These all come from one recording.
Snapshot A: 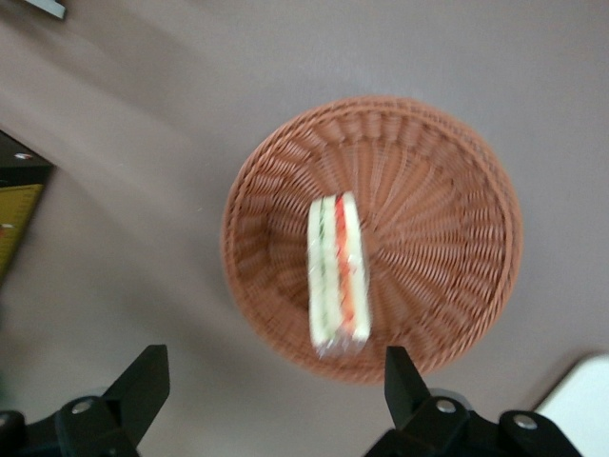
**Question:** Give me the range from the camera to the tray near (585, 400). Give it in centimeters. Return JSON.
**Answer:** {"answer_cm": 43.2}

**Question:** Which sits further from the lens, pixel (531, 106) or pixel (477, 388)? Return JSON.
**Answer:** {"answer": "pixel (477, 388)"}

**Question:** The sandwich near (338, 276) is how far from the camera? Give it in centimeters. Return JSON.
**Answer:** {"answer_cm": 33.2}

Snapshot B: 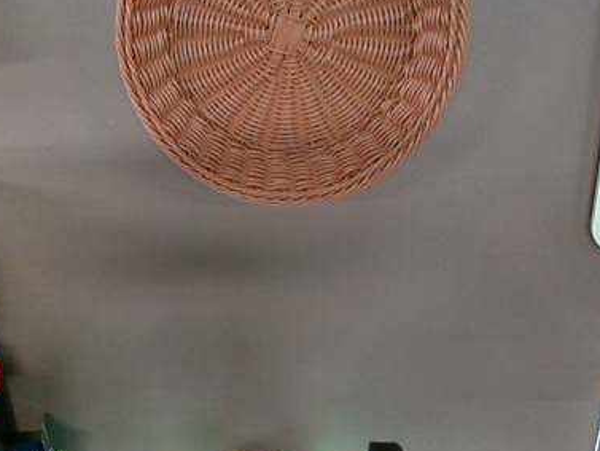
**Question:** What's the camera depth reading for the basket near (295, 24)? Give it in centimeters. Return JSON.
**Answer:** {"answer_cm": 56.0}

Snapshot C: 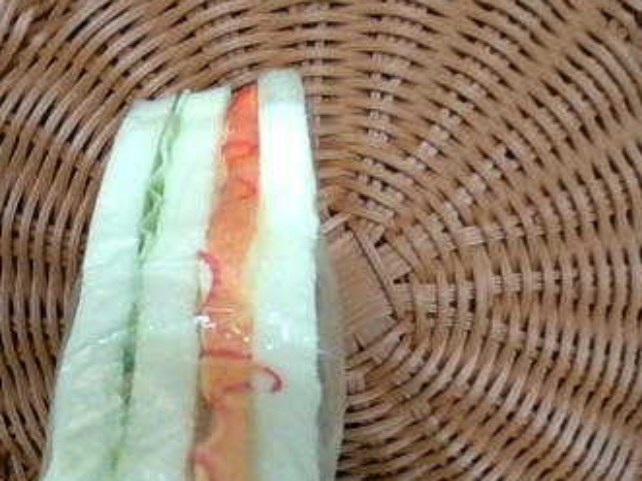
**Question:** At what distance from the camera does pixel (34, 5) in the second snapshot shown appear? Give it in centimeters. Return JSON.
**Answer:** {"answer_cm": 55.9}

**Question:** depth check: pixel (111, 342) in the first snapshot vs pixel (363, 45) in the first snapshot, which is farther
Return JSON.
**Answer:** {"answer": "pixel (111, 342) in the first snapshot"}

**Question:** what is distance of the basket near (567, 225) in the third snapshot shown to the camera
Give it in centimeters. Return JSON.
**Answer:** {"answer_cm": 21.2}

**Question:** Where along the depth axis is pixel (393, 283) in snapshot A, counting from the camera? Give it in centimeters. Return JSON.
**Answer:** {"answer_cm": 41.0}

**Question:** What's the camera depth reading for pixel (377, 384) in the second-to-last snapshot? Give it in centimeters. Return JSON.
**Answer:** {"answer_cm": 70.9}

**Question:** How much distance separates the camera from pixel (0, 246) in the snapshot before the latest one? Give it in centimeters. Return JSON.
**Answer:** {"answer_cm": 64.2}

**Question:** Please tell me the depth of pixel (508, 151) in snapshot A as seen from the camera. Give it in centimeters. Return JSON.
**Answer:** {"answer_cm": 38.3}

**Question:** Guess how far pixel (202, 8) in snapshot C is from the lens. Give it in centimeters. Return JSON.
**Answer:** {"answer_cm": 20.9}

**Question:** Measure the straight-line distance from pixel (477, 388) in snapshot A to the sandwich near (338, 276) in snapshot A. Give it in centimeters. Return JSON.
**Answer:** {"answer_cm": 25.7}

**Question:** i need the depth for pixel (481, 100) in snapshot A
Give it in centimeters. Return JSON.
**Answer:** {"answer_cm": 37.4}

